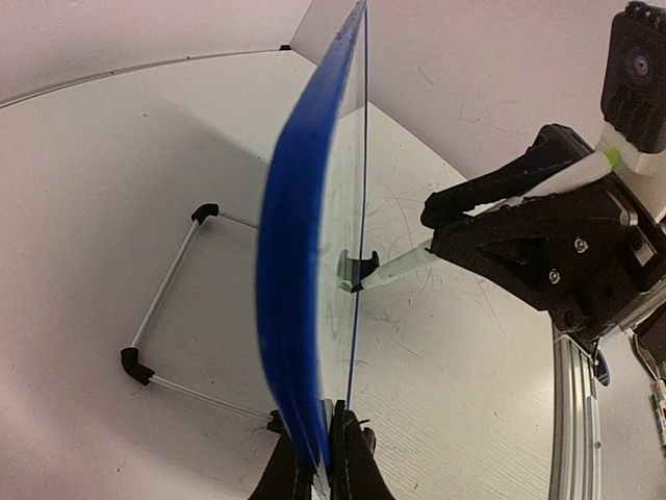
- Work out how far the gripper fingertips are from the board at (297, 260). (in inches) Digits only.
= 3.0
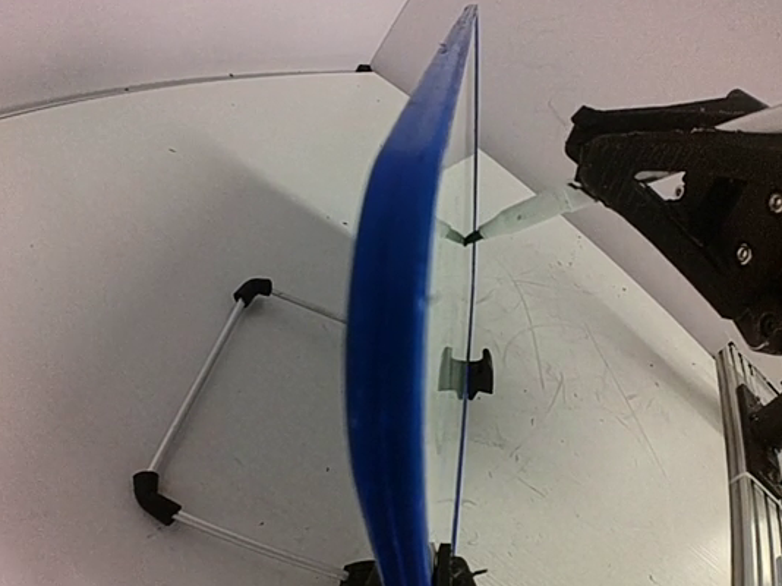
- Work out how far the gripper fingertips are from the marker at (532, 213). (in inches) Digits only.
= 4.4
